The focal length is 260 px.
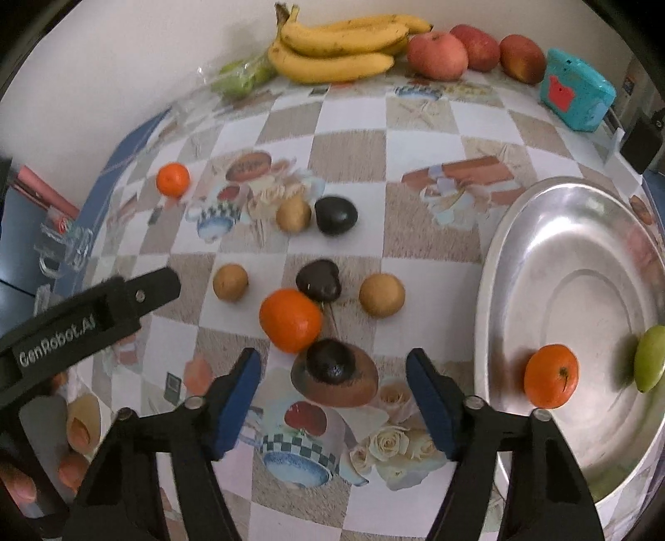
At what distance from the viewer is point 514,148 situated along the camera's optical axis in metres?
0.160

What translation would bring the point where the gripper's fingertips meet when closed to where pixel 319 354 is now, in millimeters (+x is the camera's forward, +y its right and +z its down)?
(4, -7, 0)

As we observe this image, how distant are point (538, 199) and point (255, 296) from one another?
0.205 m

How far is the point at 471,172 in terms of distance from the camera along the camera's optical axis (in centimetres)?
16.3

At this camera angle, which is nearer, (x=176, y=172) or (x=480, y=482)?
(x=480, y=482)

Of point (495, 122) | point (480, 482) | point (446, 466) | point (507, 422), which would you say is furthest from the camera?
point (495, 122)

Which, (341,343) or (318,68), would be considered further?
(318,68)

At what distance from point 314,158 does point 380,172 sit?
0.061m

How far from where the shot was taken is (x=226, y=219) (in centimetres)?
20.9

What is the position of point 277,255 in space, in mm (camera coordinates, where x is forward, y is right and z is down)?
(183, -40, -23)

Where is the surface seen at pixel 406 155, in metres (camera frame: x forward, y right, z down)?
(0.181, 0.061, -0.106)

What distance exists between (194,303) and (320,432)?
0.460ft

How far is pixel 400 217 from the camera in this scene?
0.168 meters

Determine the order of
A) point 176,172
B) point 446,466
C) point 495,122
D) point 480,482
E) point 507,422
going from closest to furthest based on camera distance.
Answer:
1. point 480,482
2. point 507,422
3. point 446,466
4. point 495,122
5. point 176,172

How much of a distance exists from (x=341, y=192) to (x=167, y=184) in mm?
191

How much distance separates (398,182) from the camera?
176mm

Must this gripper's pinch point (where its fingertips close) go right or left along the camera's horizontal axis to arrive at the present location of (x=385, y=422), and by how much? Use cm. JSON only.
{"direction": "right", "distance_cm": 3.0}

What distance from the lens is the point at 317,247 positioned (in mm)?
177

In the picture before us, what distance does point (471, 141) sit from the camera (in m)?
0.172

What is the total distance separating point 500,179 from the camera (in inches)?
6.14

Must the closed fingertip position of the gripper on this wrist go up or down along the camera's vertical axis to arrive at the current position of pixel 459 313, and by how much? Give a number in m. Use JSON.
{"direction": "up", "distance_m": 0.020}

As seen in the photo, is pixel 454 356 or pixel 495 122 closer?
pixel 454 356

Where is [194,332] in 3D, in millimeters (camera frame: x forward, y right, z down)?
(181, -109, 37)

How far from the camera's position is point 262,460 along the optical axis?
0.450 ft

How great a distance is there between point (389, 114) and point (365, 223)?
0.128 meters

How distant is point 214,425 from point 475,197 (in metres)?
0.201

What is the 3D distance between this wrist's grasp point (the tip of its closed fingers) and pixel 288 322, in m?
0.030
